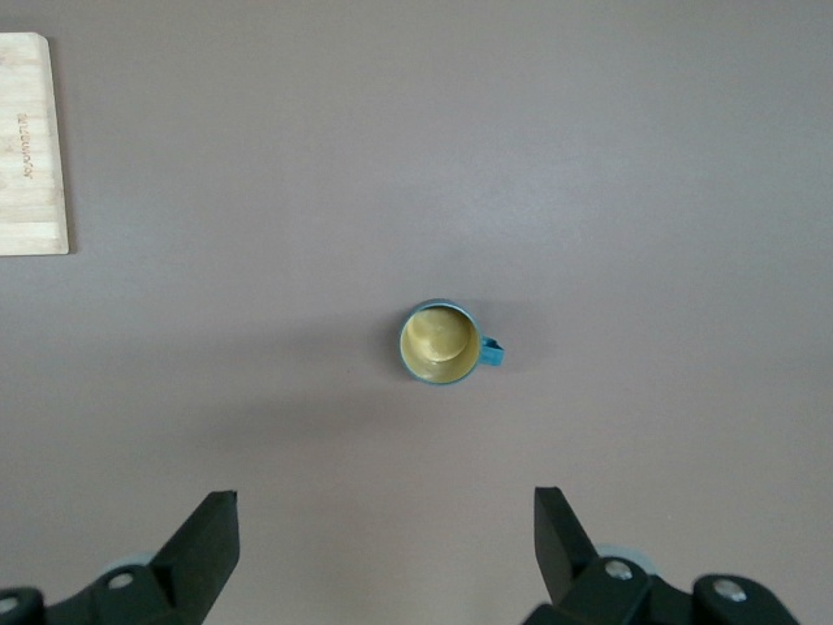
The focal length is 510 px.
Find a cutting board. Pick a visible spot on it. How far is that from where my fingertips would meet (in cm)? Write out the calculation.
Where the fingertips would meet: at (386, 498), depth ≈ 16.4 cm
Cutting board: at (33, 215), depth ≈ 55.8 cm
Ahead = object depth − fingertip depth = 55.8 − 16.4 = 39.4 cm
Right of the fingertips ≈ -42.2 cm
Down from the fingertips ≈ -17.1 cm
Distance = √(ahead² + right² + down²) = √(39.4² + (-42.2)² + (-17.1)²) = 60.2 cm
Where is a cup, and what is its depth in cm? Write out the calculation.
Location: (444, 345)
Opposite edges: (411, 311), (468, 374)
Apparent span = √((468 − 411)² + (374 − 311)²) = 85 px
Physical span ≈ 9.6 cm
Depth = focal length × physical span ÷ apparent span = 510 × 9.6 ÷ 85 = 57.6 cm
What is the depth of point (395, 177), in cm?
56.1
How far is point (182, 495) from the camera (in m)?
0.605
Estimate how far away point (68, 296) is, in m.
0.580
